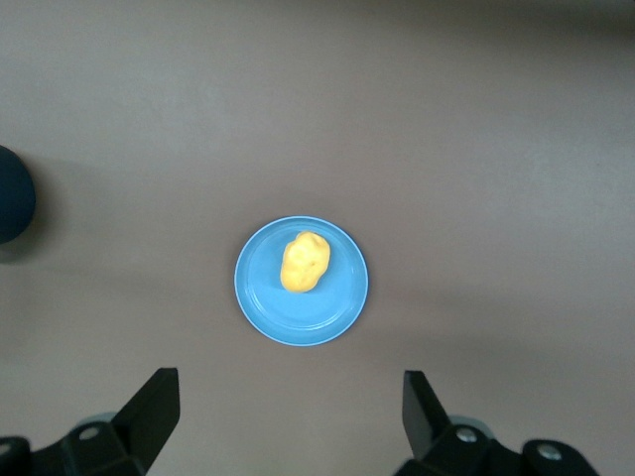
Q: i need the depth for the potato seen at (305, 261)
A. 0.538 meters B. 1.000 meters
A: A.
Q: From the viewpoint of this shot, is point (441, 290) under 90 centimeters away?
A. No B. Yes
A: B.
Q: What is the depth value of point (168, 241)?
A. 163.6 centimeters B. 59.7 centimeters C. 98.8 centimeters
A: B.
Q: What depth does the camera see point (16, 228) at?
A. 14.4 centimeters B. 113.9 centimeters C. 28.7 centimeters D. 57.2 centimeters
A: D.
